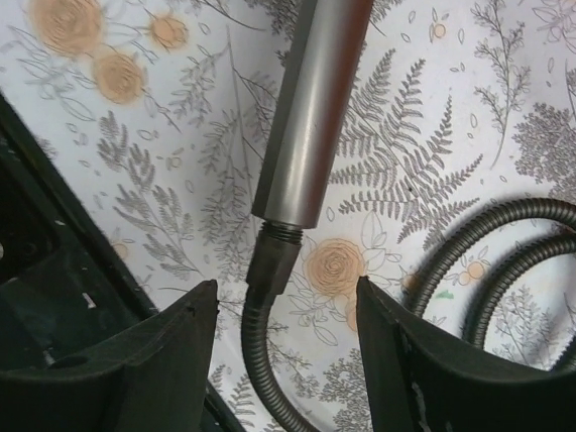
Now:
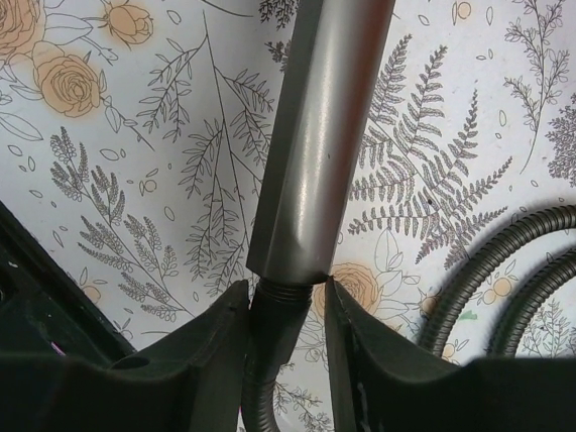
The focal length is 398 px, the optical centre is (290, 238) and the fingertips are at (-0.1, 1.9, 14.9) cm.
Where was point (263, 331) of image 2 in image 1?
[262, 264]
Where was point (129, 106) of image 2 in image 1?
[164, 96]
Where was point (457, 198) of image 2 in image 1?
[434, 187]
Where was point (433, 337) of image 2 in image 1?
[411, 310]
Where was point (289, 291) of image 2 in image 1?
[284, 232]
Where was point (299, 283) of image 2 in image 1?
[293, 224]
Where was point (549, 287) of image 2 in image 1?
[516, 270]
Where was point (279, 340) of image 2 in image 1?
[275, 272]
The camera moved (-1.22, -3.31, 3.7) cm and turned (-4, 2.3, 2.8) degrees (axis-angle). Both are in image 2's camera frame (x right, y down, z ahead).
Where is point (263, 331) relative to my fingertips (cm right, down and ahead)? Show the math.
Same point in image 1: (262, 264)
Lens distortion: small
With the camera's turn undone = (262, 264) rotated by (4, -2.3, -2.8) degrees = (247, 238)
Shift in y = 238 − 331 = -93 px
Pixels from centre = 238 − 238 = 0 px
Depth = (focal length × move down − pixels from centre × move ahead) ÷ shift = (398 × (-3.31) − 0 × 3.7) ÷ (-93) = (-1317.38 − 0) ÷ (-93) = -1317.38 ÷ (-93) = 14.2 cm
Right of the camera = (x − centre x) × depth ÷ focal length = (263 − 290) × 14.2 ÷ 398 = -1.0 cm
Down from the camera = (y − centre y) × depth ÷ focal length = (331 − 238) × 14.2 ÷ 398 = 3.3 cm
Offset = (right, down, depth) − fingertips = (-1.0, 3.3, 14.2) − (-0.1, 1.9, 14.9) = (-0.9, 1.4, -0.7) cm
Is that point where the fingertips would close? yes
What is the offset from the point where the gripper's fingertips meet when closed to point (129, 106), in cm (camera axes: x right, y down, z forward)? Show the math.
Same point in image 1: (164, 96)
Lens distortion: small
With the camera's turn undone = (164, 96) rotated by (4, -2.3, -2.8) degrees = (135, 69)
Shift in y = 69 − 106 = -37 px
Pixels from centre = 69 − 238 = -169 px
Depth = (focal length × move down − pixels from centre × move ahead) ÷ shift = (398 × (-3.31) − (-169) × 3.7) ÷ (-37) = (-1317.38 − (-625.3)) ÷ (-37) = -692.08 ÷ (-37) = 18.7 cm
Right of the camera = (x − centre x) × depth ÷ focal length = (129 − 290) × 18.7 ÷ 398 = -7.6 cm
Down from the camera = (y − centre y) × depth ÷ focal length = (106 − 238) × 18.7 ÷ 398 = -6.2 cm
Offset = (right, down, depth) − fingertips = (-7.6, -6.2, 18.7) − (-0.1, 1.9, 14.9) = (-7.5, -8.1, 3.8) cm
Is that point where the fingertips would close? no
